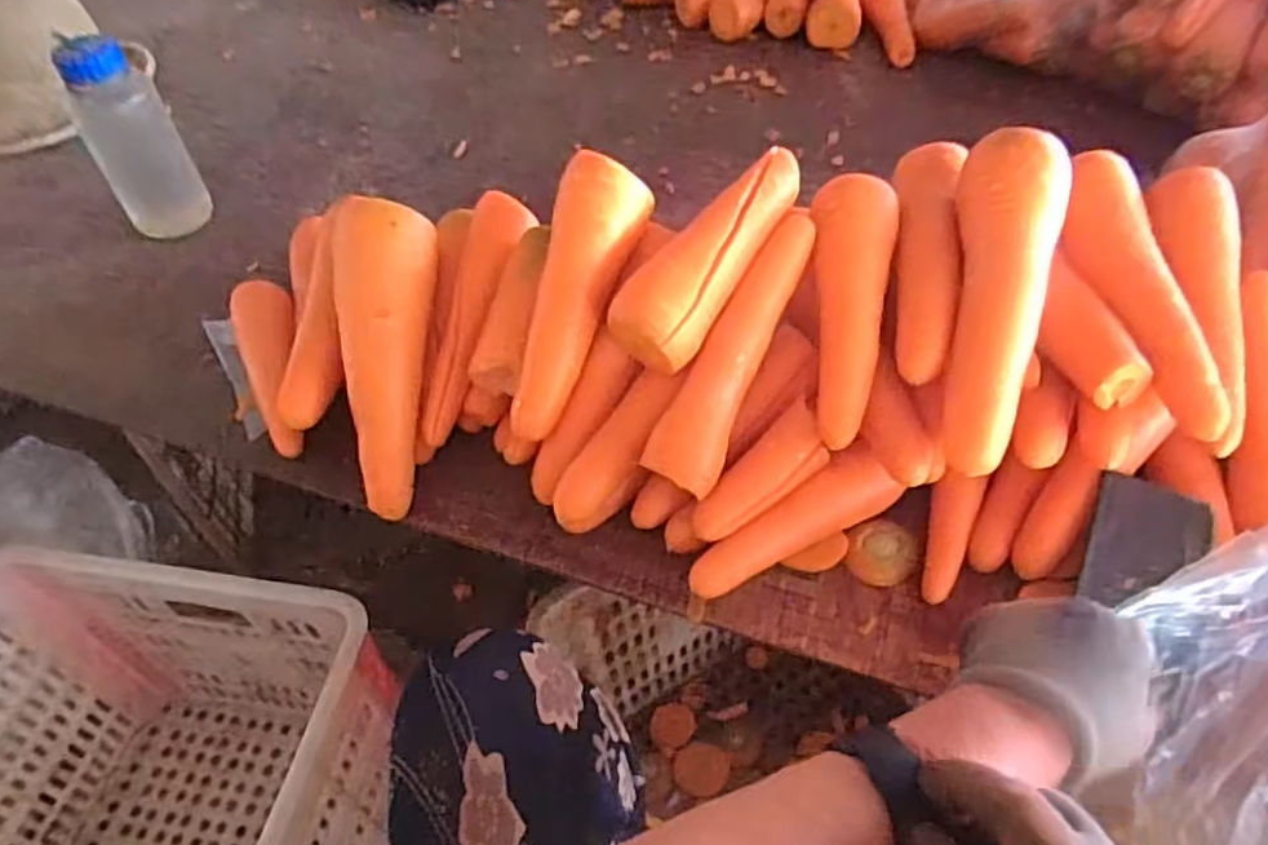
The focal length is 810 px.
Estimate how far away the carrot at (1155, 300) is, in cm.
52.6
